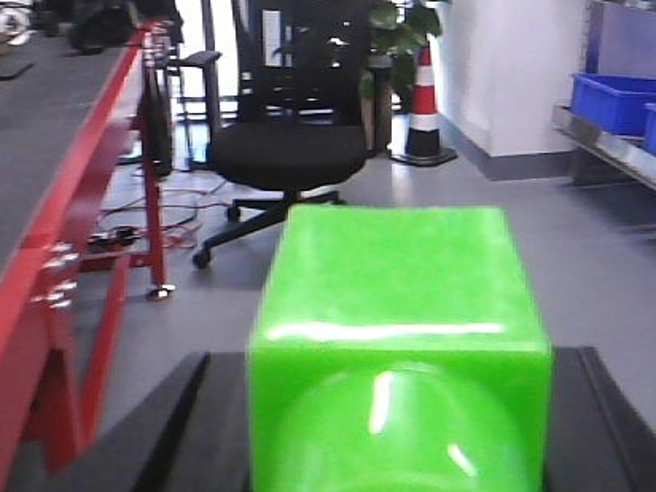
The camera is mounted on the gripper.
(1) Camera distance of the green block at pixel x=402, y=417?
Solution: I'd estimate 0.08 metres.
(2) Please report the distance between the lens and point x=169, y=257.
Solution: 2.56 metres from the camera.
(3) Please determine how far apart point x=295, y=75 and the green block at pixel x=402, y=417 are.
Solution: Roughly 2.56 metres.
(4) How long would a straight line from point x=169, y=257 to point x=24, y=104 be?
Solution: Approximately 1.11 metres.
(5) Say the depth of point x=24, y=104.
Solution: Estimated at 1.49 metres.
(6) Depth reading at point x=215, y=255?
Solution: 2.56 metres from the camera.
